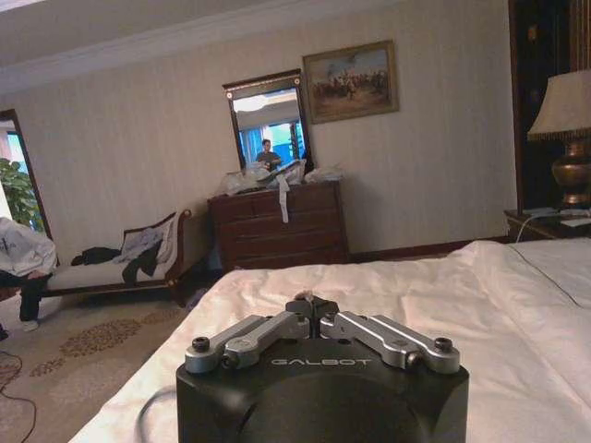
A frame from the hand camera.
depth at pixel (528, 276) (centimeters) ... 111
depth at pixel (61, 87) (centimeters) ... 375
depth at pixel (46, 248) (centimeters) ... 336
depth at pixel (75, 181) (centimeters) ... 395
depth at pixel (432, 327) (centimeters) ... 102
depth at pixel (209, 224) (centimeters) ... 358
